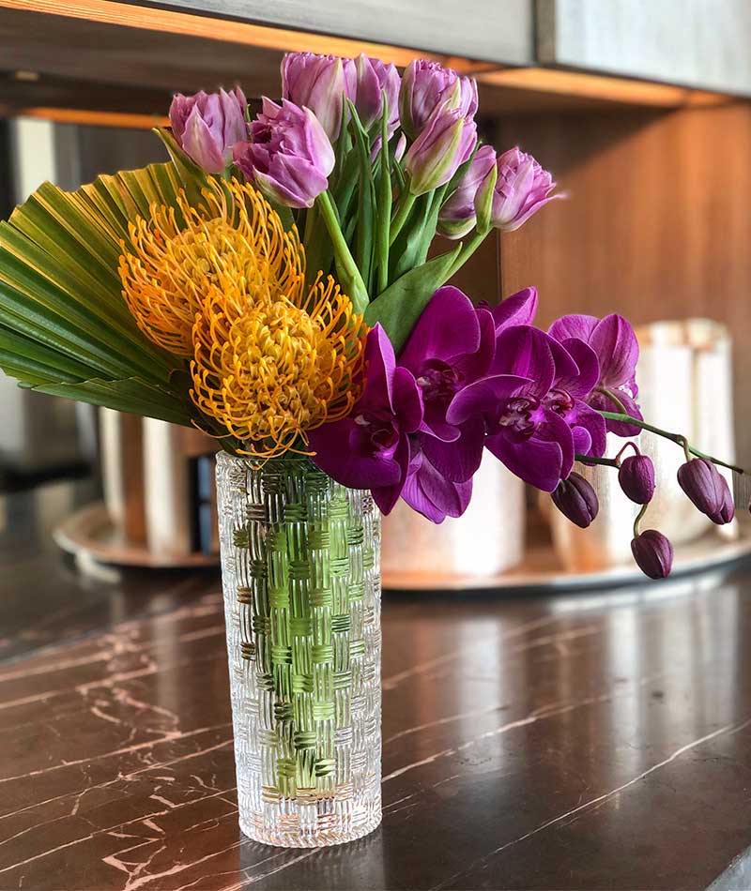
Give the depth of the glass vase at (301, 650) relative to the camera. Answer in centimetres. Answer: 116.0 cm
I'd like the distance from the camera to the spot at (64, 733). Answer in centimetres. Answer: 139.6 cm
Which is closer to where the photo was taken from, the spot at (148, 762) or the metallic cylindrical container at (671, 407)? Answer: the spot at (148, 762)
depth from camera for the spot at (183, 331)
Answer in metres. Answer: 1.112 m
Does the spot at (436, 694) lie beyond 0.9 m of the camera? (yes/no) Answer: yes
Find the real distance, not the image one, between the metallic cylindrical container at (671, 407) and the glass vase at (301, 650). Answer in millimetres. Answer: 682 mm
